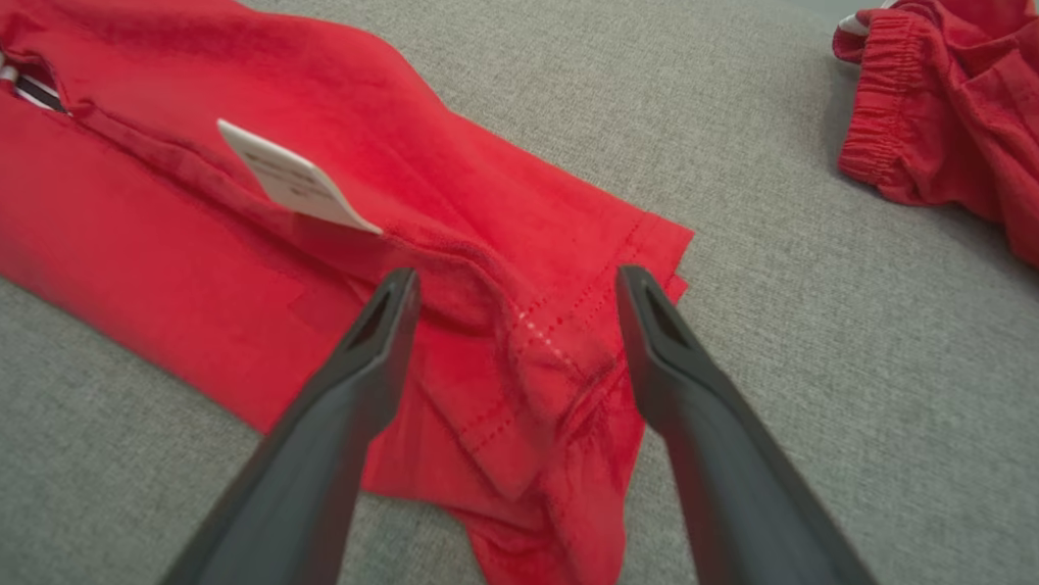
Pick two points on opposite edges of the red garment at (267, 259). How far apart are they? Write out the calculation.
Actual size ≈ 11.9 cm
Endpoints: (191, 383), (395, 53)
Size in the image = √((395 − 191)² + (383 − 53)²) = 388 px
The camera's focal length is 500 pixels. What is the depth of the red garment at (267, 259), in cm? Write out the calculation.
Distance from the camera = focal length × actual size ÷ size in the image = 500 × 11.9 ÷ 388 = 15.3 cm
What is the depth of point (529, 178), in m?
0.172
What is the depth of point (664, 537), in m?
0.123
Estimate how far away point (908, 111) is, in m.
0.186
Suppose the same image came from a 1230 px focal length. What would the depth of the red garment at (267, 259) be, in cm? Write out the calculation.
Distance from the camera = focal length × actual size ÷ size in the image = 1230 × 11.9 ÷ 388 = 37.7 cm
